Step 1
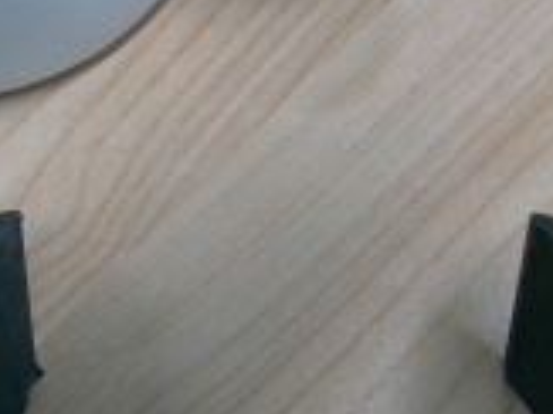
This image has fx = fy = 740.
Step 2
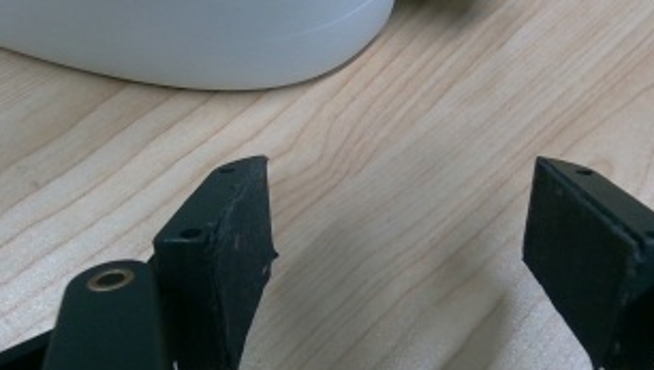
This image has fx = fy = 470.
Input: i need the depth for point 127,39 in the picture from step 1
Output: 5.2 inches
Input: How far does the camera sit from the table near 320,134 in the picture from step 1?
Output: 4.9 inches
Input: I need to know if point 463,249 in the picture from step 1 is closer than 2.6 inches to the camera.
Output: no
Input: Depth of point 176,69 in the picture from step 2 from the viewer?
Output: 5.2 inches
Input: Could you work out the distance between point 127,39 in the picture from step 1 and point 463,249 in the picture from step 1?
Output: 2.7 inches
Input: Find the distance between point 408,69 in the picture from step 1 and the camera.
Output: 5.2 inches
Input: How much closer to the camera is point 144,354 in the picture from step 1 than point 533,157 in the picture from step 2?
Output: 1.0 inches
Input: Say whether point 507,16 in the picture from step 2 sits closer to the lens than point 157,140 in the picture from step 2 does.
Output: no
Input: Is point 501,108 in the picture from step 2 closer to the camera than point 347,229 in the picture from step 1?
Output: no
